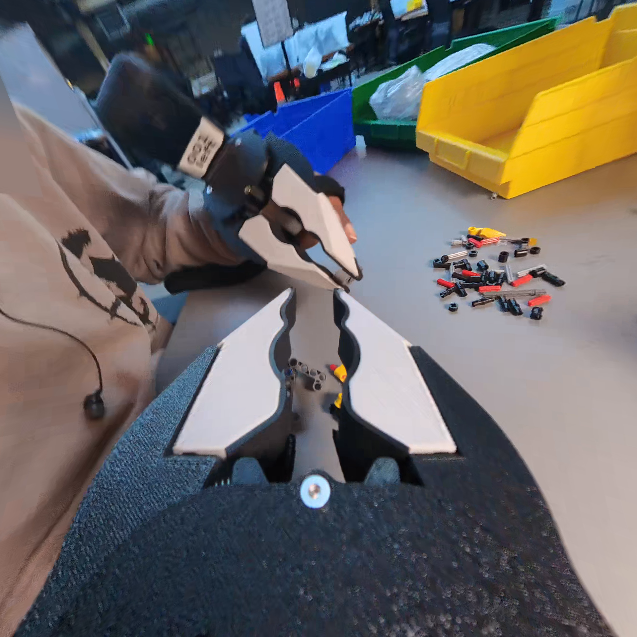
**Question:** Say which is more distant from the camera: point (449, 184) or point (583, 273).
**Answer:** point (449, 184)

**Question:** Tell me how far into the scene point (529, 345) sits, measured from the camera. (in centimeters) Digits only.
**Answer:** 19.1

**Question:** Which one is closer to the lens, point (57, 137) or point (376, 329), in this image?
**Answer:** point (376, 329)

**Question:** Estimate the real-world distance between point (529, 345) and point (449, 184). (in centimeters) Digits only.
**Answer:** 28.0

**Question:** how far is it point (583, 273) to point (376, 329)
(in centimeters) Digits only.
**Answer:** 22.9

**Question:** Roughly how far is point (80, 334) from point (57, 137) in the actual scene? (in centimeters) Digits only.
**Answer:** 22.4

